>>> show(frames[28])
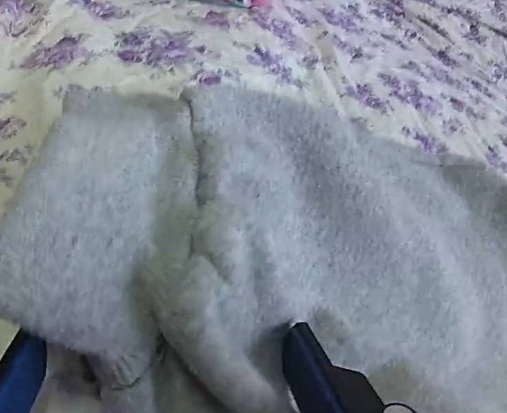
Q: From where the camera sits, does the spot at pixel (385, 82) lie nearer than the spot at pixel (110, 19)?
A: No
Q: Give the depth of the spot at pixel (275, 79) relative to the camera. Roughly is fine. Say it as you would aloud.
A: Thirty-one centimetres
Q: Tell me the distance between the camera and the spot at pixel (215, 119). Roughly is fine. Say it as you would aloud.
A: Sixteen centimetres
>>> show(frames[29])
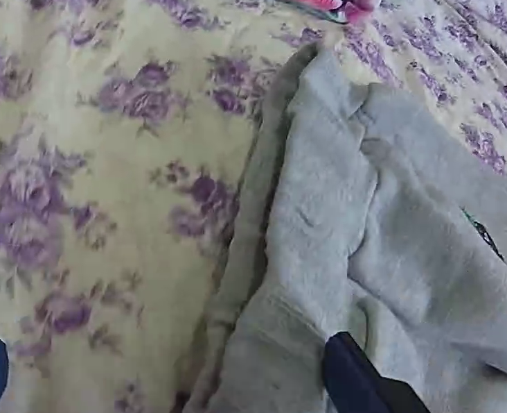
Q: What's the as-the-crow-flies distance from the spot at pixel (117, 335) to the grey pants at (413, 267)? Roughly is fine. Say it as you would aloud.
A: Twelve centimetres
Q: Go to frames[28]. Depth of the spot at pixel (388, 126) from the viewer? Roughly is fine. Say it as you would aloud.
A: Thirty-four centimetres
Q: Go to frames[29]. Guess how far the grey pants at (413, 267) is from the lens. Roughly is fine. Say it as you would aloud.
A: Seventeen centimetres
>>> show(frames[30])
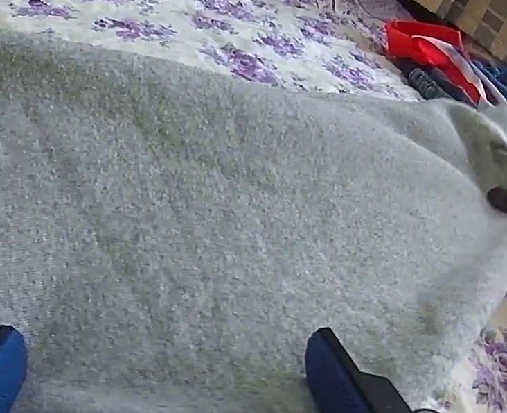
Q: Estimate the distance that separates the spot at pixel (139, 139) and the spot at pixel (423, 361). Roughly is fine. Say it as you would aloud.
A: Thirteen centimetres
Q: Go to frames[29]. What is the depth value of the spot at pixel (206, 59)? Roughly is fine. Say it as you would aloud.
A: Twenty-five centimetres
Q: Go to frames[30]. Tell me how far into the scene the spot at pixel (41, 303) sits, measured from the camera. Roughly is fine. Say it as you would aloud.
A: Ten centimetres
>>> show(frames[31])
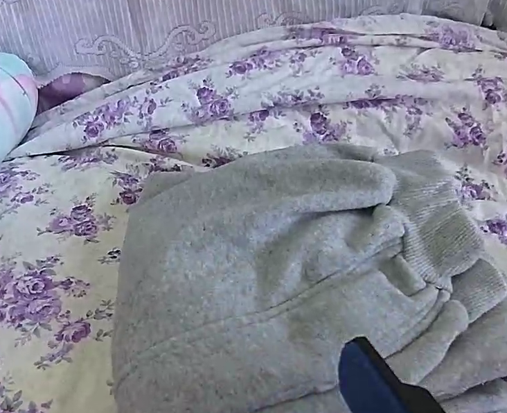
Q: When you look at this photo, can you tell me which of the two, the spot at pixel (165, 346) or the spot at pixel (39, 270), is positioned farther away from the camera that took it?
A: The spot at pixel (39, 270)
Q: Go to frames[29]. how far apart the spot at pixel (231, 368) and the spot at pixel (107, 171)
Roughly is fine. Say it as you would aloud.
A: Ten centimetres
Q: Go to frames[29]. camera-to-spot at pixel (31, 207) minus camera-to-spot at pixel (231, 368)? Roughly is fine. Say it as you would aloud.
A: Three centimetres
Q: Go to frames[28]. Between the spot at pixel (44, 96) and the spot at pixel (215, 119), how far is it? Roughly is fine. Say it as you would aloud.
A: Twelve centimetres
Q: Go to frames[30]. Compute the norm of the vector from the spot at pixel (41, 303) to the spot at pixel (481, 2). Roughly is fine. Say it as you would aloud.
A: Ninety-one centimetres
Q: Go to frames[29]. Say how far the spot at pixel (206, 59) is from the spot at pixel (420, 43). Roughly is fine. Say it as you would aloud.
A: Thirty-two centimetres
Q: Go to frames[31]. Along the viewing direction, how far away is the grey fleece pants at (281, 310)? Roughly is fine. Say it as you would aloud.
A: Twenty centimetres
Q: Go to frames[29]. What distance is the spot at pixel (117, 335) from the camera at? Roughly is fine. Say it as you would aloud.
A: Fourteen centimetres
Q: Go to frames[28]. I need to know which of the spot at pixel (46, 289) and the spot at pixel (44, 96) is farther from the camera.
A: The spot at pixel (44, 96)
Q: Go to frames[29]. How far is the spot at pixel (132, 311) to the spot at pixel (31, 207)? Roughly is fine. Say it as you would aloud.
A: Six centimetres
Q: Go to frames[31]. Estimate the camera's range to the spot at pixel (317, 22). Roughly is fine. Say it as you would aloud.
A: Forty-three centimetres
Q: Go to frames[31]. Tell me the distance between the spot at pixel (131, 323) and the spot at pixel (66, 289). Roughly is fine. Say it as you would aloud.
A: Ten centimetres
